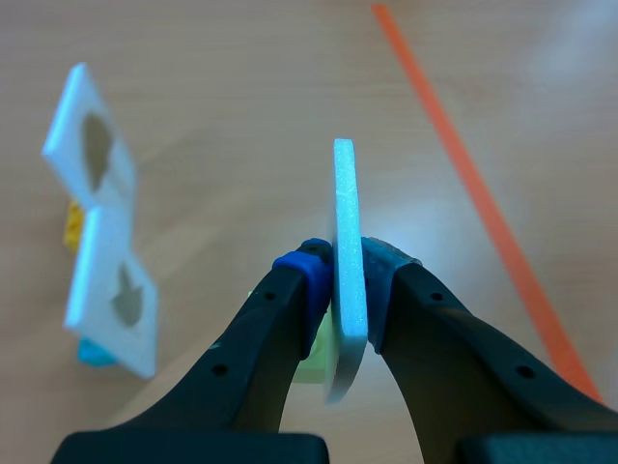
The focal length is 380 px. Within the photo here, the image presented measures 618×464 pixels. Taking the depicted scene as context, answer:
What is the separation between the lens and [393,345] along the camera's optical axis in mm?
103

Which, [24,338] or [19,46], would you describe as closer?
[24,338]

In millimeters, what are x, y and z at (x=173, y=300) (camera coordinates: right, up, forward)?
(-90, -40, 246)

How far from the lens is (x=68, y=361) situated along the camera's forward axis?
22.3 centimetres

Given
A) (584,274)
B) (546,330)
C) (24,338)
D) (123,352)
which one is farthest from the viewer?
(584,274)

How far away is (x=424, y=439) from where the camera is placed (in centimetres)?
9.0

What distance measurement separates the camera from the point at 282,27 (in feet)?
1.338

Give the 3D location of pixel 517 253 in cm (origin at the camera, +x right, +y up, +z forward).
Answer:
(15.3, -1.1, 28.2)

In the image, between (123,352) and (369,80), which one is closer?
(123,352)

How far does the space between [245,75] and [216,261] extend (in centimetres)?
20.0

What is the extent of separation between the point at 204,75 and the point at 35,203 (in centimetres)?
18.4

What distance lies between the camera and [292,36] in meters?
0.401

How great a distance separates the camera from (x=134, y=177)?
0.289 meters

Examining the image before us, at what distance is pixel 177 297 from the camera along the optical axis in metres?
0.247

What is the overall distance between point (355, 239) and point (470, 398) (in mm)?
46

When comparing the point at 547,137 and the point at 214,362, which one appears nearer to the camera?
the point at 214,362

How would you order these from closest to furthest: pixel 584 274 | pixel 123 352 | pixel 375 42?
pixel 123 352
pixel 584 274
pixel 375 42

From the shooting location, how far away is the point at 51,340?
22.8cm

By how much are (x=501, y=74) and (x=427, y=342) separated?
0.396 metres

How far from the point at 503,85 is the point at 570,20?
0.539 feet

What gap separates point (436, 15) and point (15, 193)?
1.497 ft

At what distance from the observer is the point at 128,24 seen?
395mm

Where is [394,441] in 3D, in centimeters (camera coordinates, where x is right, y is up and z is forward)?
(4.6, -11.4, 21.3)
